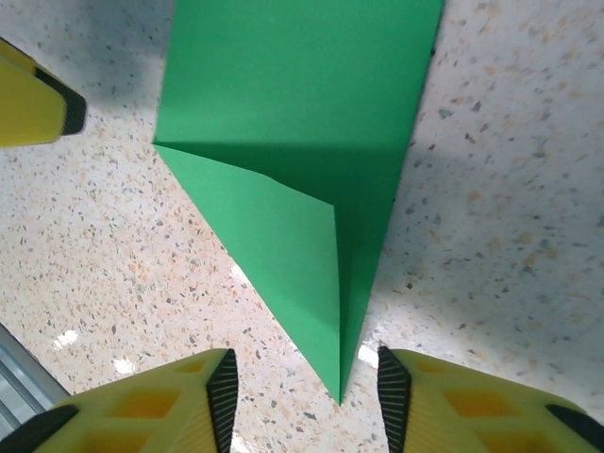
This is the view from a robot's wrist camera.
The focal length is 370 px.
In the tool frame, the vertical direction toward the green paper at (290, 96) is up.
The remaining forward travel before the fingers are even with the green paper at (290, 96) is 83 millimetres.
